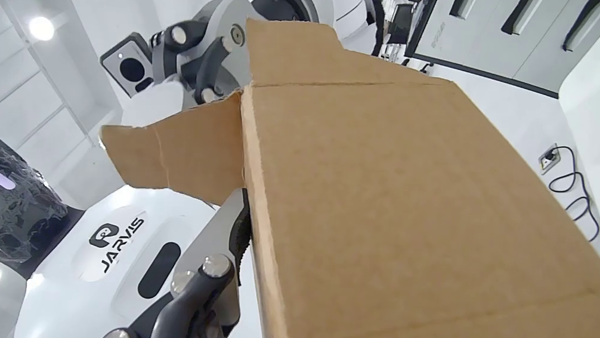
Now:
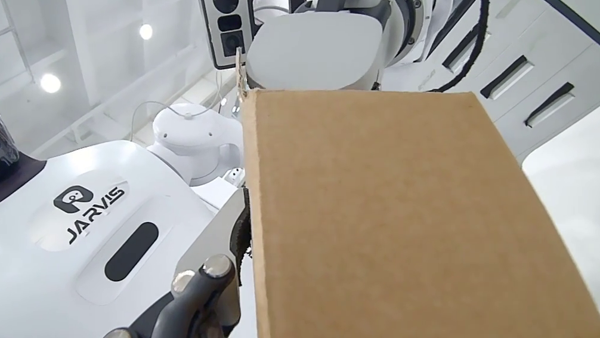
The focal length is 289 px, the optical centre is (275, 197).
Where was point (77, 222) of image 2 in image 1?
[108, 253]
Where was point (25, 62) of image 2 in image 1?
[83, 130]
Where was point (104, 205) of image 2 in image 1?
[128, 235]
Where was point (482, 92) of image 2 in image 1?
[503, 29]
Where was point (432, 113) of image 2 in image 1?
moved
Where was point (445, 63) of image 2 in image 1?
[452, 12]
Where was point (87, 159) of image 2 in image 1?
[114, 199]
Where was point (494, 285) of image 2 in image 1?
moved
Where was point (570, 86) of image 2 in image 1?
out of view
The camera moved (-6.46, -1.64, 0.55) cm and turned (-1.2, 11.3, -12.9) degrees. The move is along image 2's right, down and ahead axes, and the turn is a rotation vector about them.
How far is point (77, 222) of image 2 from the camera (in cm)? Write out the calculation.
In image 1: (108, 253)
Lens distortion: small
Corrected for the turn = (108, 253) rotated by (1.2, -11.3, 12.9) degrees = (12, 203)
Parallax in x = 12 − 77 = -65 px
Pixels from centre = 12 − 275 = -263 px
Depth = (focal length × move right − pixels from centre × move ahead) / parallax = (289 × (-6.46) − (-263) × 0.55) / (-65) = (-1866.94 − (-144.65)) / (-65) = -1722.29 / (-65) = 26.5 cm
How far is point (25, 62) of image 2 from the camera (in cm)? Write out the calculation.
In image 1: (83, 130)
Lens distortion: too large to triangulate
Estimated depth ≈ 353.2 cm
